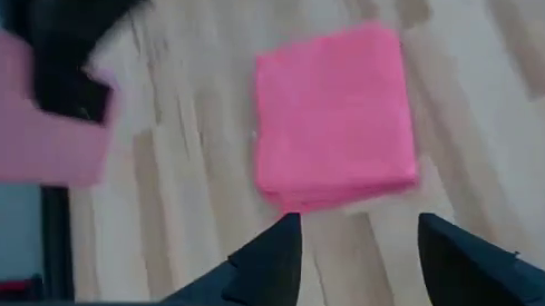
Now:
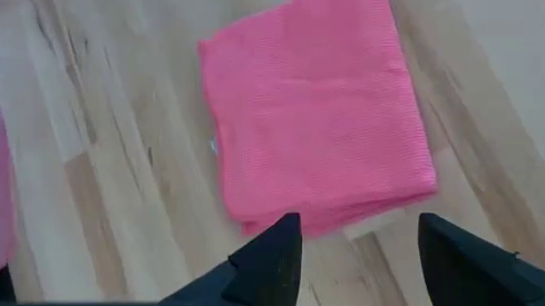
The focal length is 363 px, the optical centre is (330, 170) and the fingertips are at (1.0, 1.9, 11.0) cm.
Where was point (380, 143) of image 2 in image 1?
[379, 144]
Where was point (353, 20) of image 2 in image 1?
[372, 57]
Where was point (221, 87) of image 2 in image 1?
[267, 91]
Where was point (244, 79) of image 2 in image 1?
[286, 88]
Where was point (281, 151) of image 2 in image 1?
[305, 144]
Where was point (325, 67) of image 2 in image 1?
[347, 87]
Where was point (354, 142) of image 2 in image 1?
[360, 142]
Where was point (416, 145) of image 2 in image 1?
[405, 149]
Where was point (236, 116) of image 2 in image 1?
[275, 115]
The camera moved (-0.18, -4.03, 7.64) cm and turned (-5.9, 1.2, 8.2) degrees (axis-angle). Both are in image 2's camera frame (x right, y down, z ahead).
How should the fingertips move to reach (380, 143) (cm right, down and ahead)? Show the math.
Same point in image 1: (379, 144)
Lens distortion: small
Corrected for the turn = (379, 144) rotated by (5.9, -1.2, -8.2) degrees = (365, 100)
Disparity in y = 100 − 143 = -43 px
Pixels from centre = 100 − 170 = -70 px
Depth = (focal length × move down − pixels from centre × move ahead) / disparity = (363 × (-4.03) − (-70) × 7.64) / (-43) = (-1462.89 − (-534.8)) / (-43) = -928.09 / (-43) = 21.6 cm
Right of the camera = (x − centre x) × depth / focal length = (380 − 330) × 21.6 / 363 = 3.0 cm
Down from the camera = (y − centre y) × depth / focal length = (143 − 170) × 21.6 / 363 = -1.6 cm
From the fingertips = (right, down, depth) − fingertips = (3.0, -1.6, 21.6) − (1.0, 1.9, 11.0) = (2.0, -3.5, 10.6) cm
If I closed now, would that point be between the fingertips? no
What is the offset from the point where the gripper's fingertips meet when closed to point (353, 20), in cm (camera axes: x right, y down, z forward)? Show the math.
Same point in image 1: (372, 57)
Lens distortion: small, but there's too little parallax to triangulate reliably
Depth ≈ 23.5 cm
Right of the camera = (x − centre x) × depth / focal length = (353 − 330) × 23.5 / 363 = 1.5 cm
Down from the camera = (y − centre y) × depth / focal length = (20 − 170) × 23.5 / 363 = -9.7 cm
From the fingertips = (right, down, depth) − fingertips = (1.5, -9.7, 23.5) − (1.0, 1.9, 11.0) = (0.5, -11.6, 12.5) cm
If I closed now, would that point be between the fingertips? no
